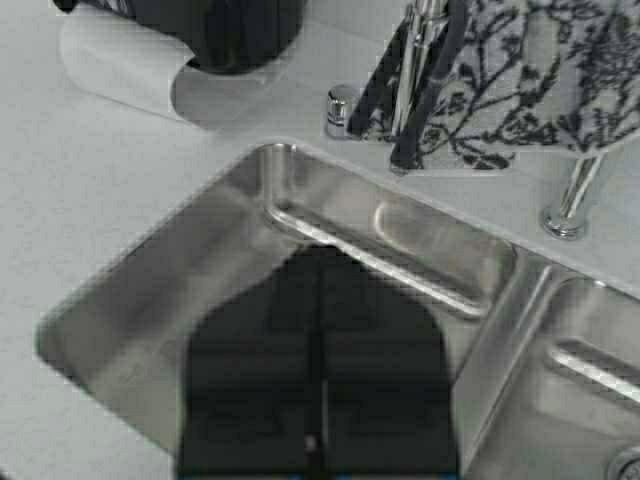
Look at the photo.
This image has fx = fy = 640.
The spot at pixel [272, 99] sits 80.2 cm from the camera.
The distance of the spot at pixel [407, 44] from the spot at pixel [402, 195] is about 26.5 cm.
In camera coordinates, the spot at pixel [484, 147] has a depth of 48.8 cm.
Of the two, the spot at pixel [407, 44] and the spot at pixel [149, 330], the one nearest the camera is the spot at pixel [407, 44].
